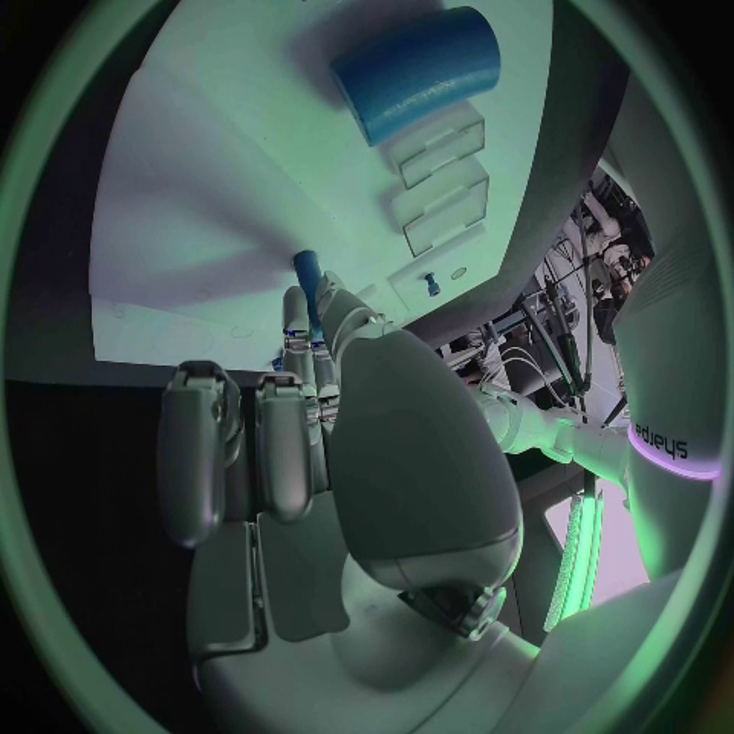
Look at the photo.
> What's the depth to the spot at (415, 175)?
around 9.4 cm
> Tell me the distance from the viewpoint to the spot at (251, 318).
around 17.4 cm
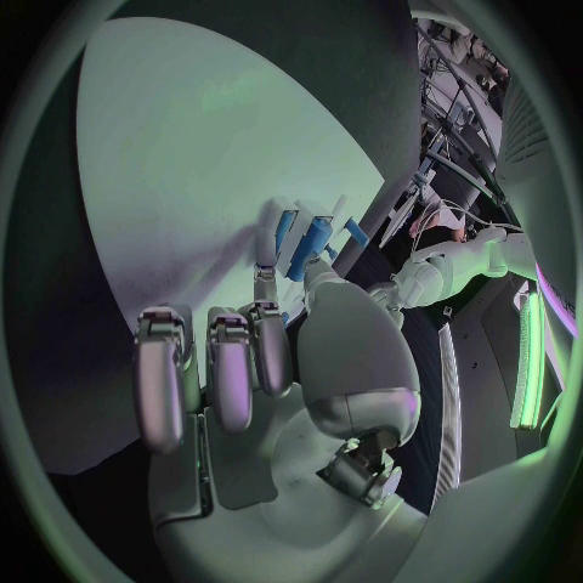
> What's the depth to the spot at (218, 265)?
around 12.1 cm
> Tell me the distance from the viewpoint to the spot at (245, 214).
around 10.8 cm
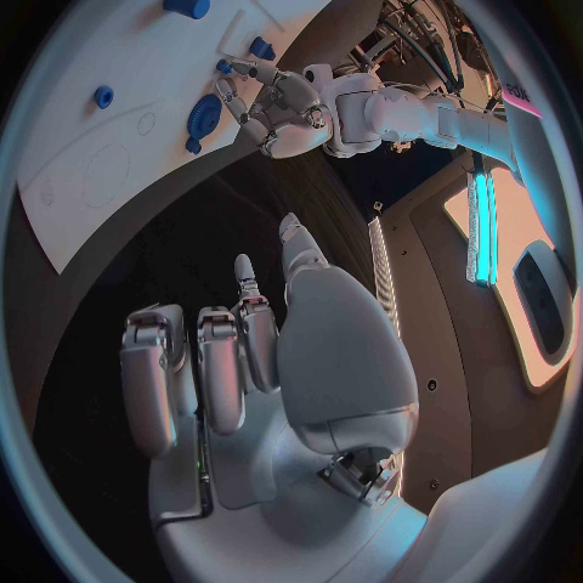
> What's the depth to the spot at (185, 167)?
around 24.0 cm
> Tell me the distance from the viewpoint to the spot at (389, 264).
around 213.9 cm
